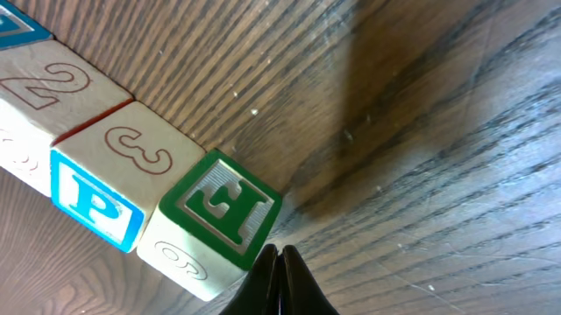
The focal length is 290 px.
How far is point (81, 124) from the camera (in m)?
0.083
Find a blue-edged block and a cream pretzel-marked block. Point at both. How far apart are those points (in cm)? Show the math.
Blue-edged block: at (86, 195), depth ≈ 8.3 cm
Cream pretzel-marked block: at (121, 162), depth ≈ 8.2 cm
Gap in the image plane ≈ 1.5 cm
Depth gap = 8.3 - 8.2 = 0.1 cm
Total distance = √(gap in the image plane² + depth gap²) = √(1.5² + 0.1²) = 1.5 cm
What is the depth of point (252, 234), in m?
0.086
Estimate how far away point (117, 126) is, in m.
0.087
